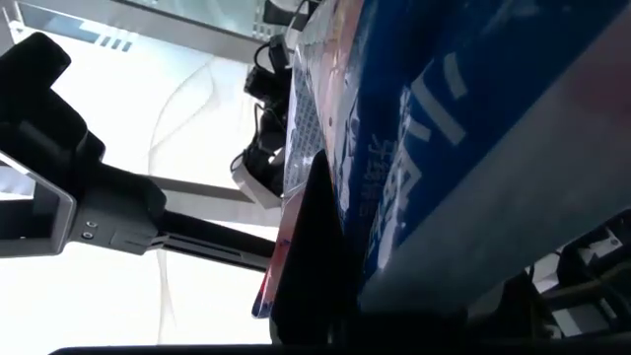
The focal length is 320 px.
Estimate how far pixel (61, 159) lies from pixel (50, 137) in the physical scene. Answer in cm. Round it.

2

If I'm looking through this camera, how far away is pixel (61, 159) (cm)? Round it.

25

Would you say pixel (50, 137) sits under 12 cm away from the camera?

No.

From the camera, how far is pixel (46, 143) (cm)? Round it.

24

